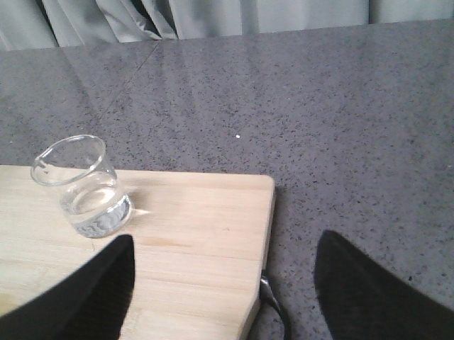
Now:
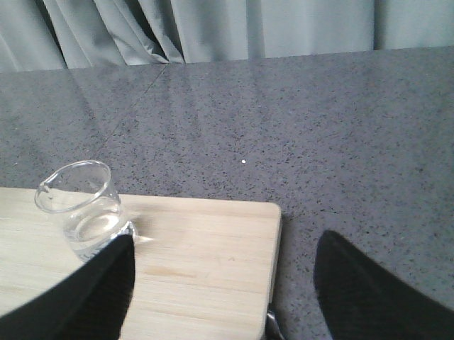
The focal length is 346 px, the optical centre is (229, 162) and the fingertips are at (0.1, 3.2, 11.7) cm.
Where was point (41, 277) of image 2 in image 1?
[40, 250]
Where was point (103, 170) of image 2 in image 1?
[97, 144]
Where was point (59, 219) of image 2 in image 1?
[55, 192]
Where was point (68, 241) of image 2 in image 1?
[65, 214]
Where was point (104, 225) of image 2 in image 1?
[100, 198]
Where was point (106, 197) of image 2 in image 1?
[101, 172]
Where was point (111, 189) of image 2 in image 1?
[107, 164]
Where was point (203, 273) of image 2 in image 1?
[198, 242]
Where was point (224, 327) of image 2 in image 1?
[219, 292]
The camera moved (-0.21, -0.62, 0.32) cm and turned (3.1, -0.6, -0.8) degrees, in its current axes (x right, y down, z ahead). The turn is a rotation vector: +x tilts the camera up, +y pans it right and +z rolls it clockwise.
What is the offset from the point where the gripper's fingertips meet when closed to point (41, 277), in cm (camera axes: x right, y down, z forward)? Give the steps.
Match in image 1: (40, 250)
Lens distortion: small
Corrected for the turn = (40, 250) rotated by (-3.1, 0.6, 0.8) degrees = (41, 267)
Shift in y = 267 - 277 = -10 px
Pixels from centre = 267 - 162 = 105 px
Depth = (focal length · move down - pixels from centre · move ahead) / shift = (346 · (-0.62) - 105 · 0.32) / (-10) = (-214.52 - 33.6) / (-10) = -248.12 / (-10) = 24.8 cm
Right of the camera = (x - centre x) · depth / focal length = (41 - 229) · 24.8 / 346 = -13.5 cm
Down from the camera = (y - centre y) · depth / focal length = (277 - 162) · 24.8 / 346 = 8.2 cm
From the fingertips = (right, down, depth) - fingertips = (-13.5, 8.2, 24.8) - (0.1, 3.2, 11.7) = (-13.6, 5.0, 13.1) cm
Between the fingers? no
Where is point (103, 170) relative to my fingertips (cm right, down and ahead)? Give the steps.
Match in image 1: (97, 144)
Lens distortion: small
Corrected for the turn = (97, 144) rotated by (-3.1, 0.6, 0.8) degrees = (101, 161)
Shift in y = 161 - 170 = -9 px, too small to triangulate
Depth ≈ 23.5 cm
Right of the camera = (x - centre x) · depth / focal length = (103 - 229) · 23.5 / 346 = -8.6 cm
Down from the camera = (y - centre y) · depth / focal length = (170 - 162) · 23.5 / 346 = 0.5 cm
From the fingertips = (right, down, depth) - fingertips = (-8.6, 0.5, 23.5) - (0.1, 3.2, 11.7) = (-8.7, -2.7, 11.8) cm
Between the fingers? no
